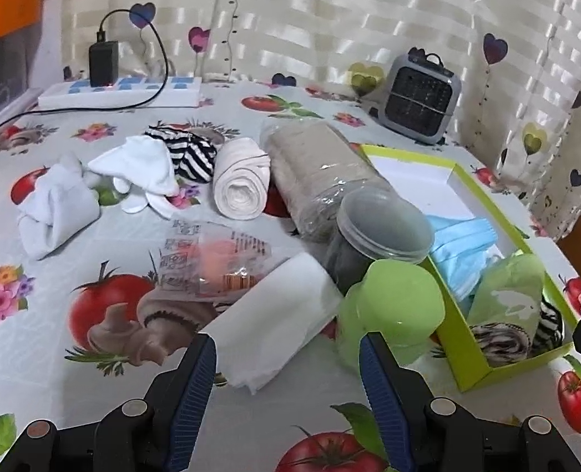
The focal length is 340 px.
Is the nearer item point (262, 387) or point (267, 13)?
point (262, 387)

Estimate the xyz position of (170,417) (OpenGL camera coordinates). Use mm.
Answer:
(-29, -44, -72)

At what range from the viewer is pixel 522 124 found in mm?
613

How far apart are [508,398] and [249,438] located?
0.192 meters

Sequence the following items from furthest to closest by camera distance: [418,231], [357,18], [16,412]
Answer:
[357,18] → [418,231] → [16,412]

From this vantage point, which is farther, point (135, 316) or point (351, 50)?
point (351, 50)

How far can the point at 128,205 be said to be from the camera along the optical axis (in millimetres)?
269

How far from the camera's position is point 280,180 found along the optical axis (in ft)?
0.952

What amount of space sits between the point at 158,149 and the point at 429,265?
9.27 inches

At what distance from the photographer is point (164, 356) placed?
18.4 cm

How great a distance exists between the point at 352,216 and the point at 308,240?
0.219 ft

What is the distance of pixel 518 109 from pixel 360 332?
2.052 feet

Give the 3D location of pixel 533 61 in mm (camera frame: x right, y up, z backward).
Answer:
(462, 339, -466)

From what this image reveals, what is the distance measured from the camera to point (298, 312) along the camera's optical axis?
0.684ft

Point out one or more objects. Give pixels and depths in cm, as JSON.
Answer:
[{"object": "loose white socks", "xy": [64, 204], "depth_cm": 20.6}, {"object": "rolled cream sock", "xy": [242, 179], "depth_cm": 26.5}, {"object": "green box", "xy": [503, 376], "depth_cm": 19.5}]

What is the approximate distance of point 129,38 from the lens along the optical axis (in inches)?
18.32

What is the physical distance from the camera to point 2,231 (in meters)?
0.219

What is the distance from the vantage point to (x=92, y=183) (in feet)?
0.788
